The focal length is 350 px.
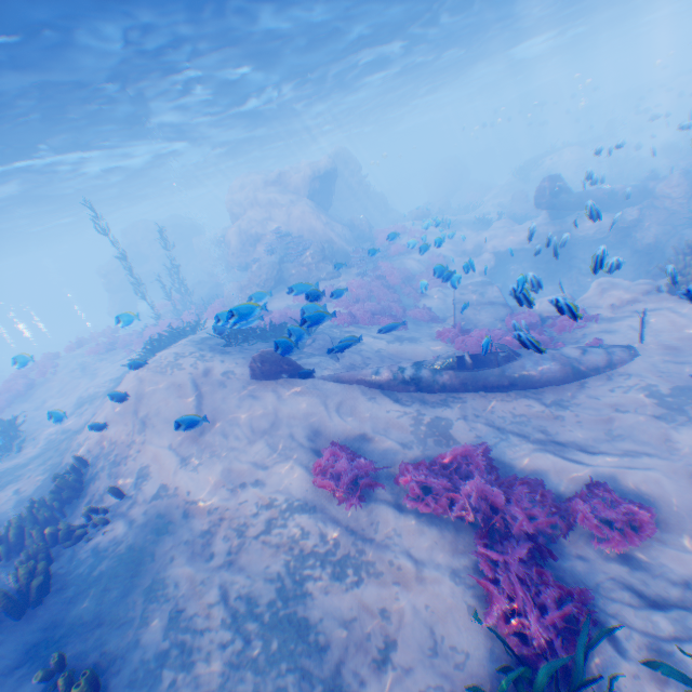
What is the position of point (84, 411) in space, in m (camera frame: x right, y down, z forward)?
(-10.78, 2.70, 14.29)

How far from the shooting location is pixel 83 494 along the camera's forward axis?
8.81m

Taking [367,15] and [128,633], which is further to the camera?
[367,15]

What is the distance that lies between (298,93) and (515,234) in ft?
55.3

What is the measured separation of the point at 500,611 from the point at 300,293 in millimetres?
7309

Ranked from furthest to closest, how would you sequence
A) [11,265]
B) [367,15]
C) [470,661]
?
[11,265], [367,15], [470,661]

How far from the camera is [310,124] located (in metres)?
33.1

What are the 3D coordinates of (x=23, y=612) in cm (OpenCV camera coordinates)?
(-569, 470, 610)

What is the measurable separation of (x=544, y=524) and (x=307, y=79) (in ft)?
82.2

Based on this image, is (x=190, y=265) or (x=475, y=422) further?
(x=190, y=265)

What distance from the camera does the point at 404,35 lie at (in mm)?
19359

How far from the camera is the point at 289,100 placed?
23594mm

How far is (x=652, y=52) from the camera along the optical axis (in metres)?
78.9

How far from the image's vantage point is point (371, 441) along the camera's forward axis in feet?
26.7

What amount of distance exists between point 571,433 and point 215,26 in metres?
17.3

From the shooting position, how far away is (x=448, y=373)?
948 centimetres

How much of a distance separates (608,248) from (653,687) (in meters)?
21.1

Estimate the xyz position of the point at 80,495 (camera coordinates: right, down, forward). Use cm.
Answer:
(-675, 381, 880)

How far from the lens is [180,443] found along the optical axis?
8953 mm

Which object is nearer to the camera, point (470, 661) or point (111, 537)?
point (470, 661)

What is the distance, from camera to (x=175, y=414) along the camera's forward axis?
9.48 meters

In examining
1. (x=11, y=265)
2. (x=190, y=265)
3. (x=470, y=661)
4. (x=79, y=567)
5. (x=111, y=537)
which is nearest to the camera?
(x=470, y=661)

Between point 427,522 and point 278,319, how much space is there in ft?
35.7
